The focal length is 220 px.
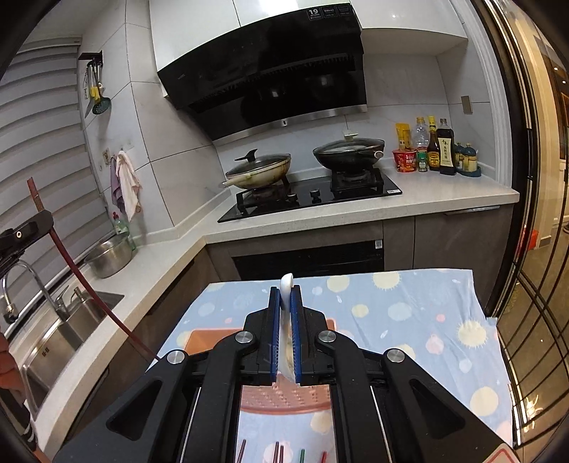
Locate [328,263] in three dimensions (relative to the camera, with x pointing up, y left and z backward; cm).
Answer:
(-8.6, -15.5, -80.5)

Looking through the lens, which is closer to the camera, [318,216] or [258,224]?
[318,216]

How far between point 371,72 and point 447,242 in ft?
3.092

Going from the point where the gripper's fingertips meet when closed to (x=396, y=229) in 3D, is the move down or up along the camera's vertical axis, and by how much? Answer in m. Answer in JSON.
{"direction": "up", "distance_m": 0.070}

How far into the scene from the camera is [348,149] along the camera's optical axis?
2.546 feet

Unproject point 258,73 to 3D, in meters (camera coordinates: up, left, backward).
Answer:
(0.692, 0.114, -0.729)

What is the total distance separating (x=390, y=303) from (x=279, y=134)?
3.468 feet

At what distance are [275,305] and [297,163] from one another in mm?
1196

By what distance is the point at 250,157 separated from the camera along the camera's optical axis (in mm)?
945

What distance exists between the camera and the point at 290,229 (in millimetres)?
747

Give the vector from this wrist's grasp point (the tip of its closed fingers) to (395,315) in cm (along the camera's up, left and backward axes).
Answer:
(-10.6, -20.6, -23.4)

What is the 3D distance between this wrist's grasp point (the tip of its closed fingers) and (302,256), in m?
0.682

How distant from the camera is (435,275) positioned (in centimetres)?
40.5

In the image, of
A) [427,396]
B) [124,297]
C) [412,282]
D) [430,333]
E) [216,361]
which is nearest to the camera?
[427,396]

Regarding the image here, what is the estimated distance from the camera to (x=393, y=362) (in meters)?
0.061

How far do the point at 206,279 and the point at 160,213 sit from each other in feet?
1.156

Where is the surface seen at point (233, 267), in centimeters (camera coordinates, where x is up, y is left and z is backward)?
(-11.5, 21.7, -89.9)

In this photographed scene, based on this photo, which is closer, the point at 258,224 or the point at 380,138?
the point at 258,224

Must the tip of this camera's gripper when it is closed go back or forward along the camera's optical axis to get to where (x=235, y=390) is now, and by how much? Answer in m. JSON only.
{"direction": "back", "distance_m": 0.074}

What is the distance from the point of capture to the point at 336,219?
70.2 cm

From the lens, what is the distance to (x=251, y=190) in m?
1.008

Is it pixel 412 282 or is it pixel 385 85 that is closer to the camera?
pixel 412 282

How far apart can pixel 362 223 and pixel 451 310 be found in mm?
429

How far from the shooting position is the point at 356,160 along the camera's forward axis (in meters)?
0.793

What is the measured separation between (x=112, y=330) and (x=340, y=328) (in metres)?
0.554

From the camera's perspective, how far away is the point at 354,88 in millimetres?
845

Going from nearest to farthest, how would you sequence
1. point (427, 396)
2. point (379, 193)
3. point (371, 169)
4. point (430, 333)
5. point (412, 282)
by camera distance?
1. point (427, 396)
2. point (430, 333)
3. point (412, 282)
4. point (379, 193)
5. point (371, 169)
